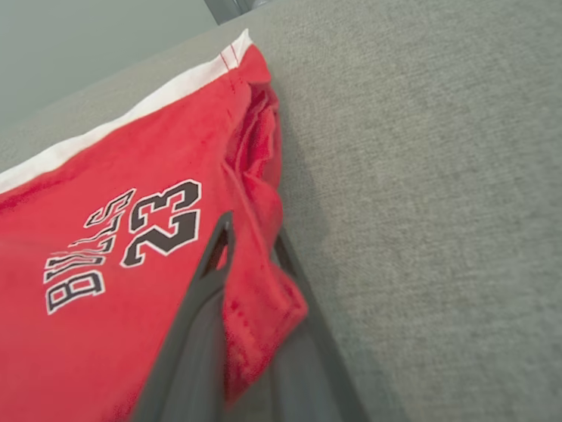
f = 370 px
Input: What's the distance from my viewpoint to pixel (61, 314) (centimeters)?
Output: 12
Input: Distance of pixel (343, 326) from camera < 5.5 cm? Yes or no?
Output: no
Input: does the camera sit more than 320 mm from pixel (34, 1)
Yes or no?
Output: yes
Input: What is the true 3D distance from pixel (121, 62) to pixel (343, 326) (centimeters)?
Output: 63
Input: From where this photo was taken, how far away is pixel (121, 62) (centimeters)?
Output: 60
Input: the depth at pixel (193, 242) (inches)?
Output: 5
